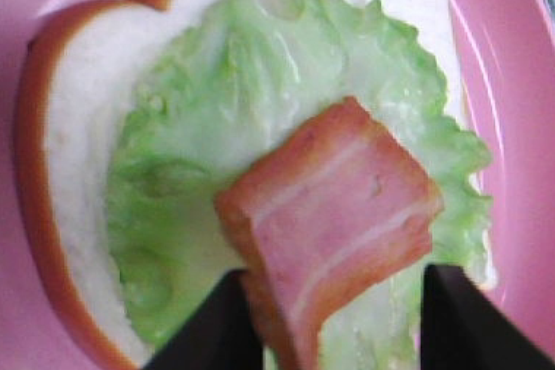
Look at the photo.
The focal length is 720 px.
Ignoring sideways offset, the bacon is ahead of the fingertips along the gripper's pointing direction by 0.05 m.
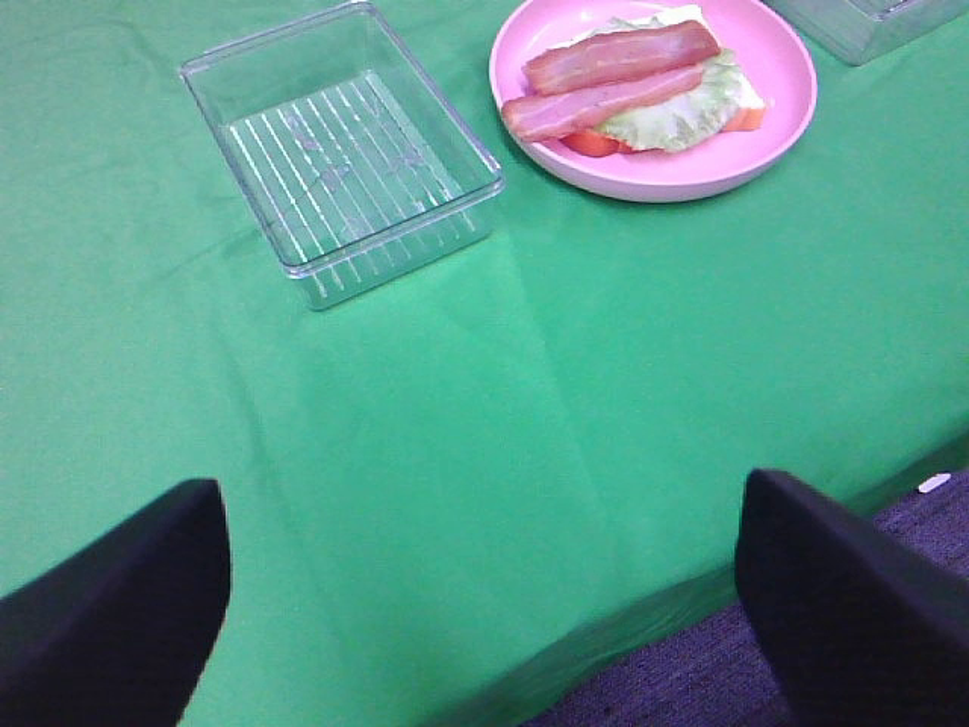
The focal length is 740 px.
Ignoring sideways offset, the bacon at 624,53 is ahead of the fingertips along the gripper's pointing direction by 0.42 m.
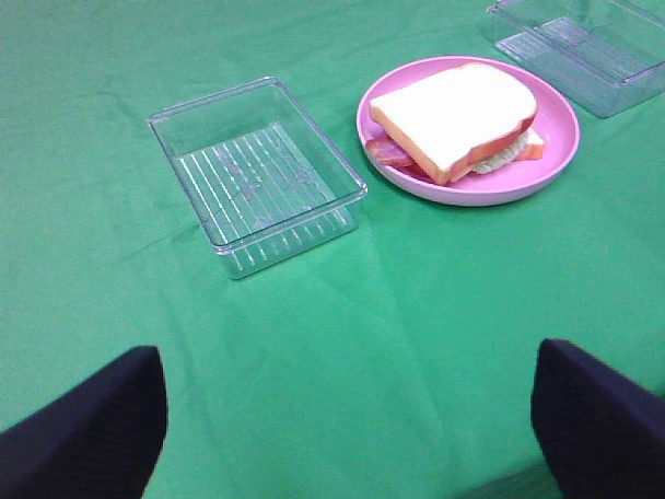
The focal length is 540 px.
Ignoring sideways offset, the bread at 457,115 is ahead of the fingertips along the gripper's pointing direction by 0.40 m.
